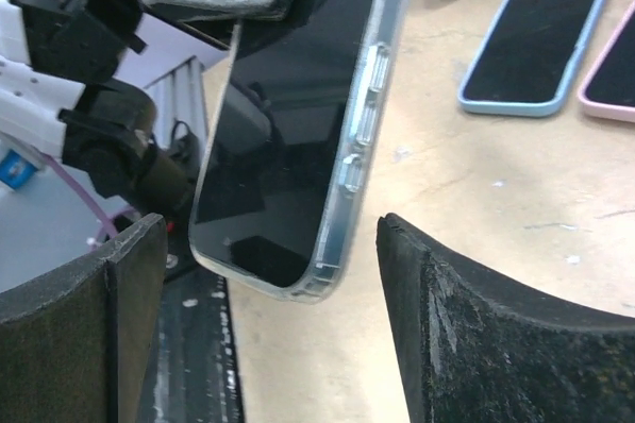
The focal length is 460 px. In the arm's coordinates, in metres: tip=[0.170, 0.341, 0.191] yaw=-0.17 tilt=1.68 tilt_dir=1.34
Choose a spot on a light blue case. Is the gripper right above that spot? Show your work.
Light blue case: at (535, 110)
Where the gripper would land: (271, 222)
Error right in the picture ≈ 0.121 m
Error up in the picture ≈ 0.175 m
Picture right, in the arm's axes = (cos(yaw), sin(yaw)) = (cos(-0.17), sin(-0.17)) = (0.986, -0.169)
Picture up, in the arm's axes = (-sin(yaw), cos(yaw)) = (0.169, 0.986)
Move = error right × picture right + error up × picture up = 0.121 × (0.986, -0.169) + 0.175 × (0.169, 0.986) = (0.149, 0.152) m
Goal = tip + move = (0.170, 0.341) + (0.149, 0.152) = (0.319, 0.493) m
Length of the move = √(0.149² + 0.152²) = 0.213 m
Lined up (within 0.02 m)? 0.213 ≥ 0.02, so no
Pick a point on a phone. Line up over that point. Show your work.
Phone: at (517, 83)
Where the gripper would land: (271, 222)
Error right in the picture ≈ 0.119 m
Error up in the picture ≈ 0.204 m
Picture right, in the arm's axes = (cos(yaw), sin(yaw)) = (cos(-0.17), sin(-0.17)) = (0.986, -0.169)
Picture up, in the arm's axes = (-sin(yaw), cos(yaw)) = (0.169, 0.986)
Move = error right × picture right + error up × picture up = 0.119 × (0.986, -0.169) + 0.204 × (0.169, 0.986) = (0.152, 0.181) m
Goal = tip + move = (0.170, 0.341) + (0.152, 0.181) = (0.322, 0.522) m
Length of the move = √(0.152² + 0.181²) = 0.236 m
Lined up to begin with (within 0.02 m)? 0.236 ≥ 0.02, so no
